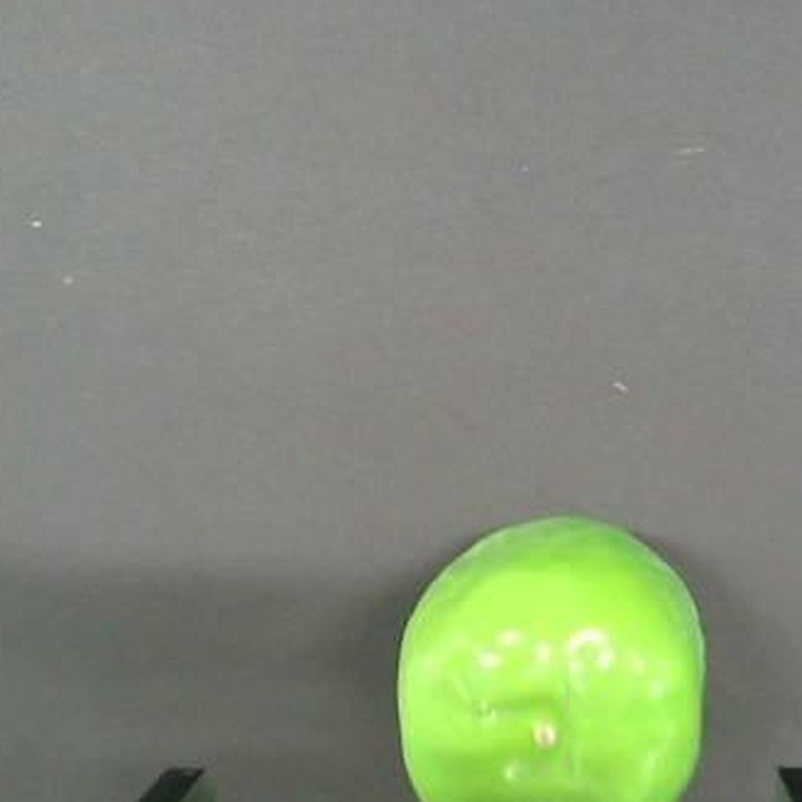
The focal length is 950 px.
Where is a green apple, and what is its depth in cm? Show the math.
Location: (556, 646)
Opposite edges: (399, 691), (702, 691)
Size in pixels = 702 − 399 = 303 px
True size ≈ 6.6 cm
Distance from the camera = focal length × true size ÷ size in pixels = 950 × 6.6 ÷ 303 = 20.7 cm
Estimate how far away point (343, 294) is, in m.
0.253
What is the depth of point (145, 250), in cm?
25.4
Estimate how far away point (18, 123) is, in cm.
25.3
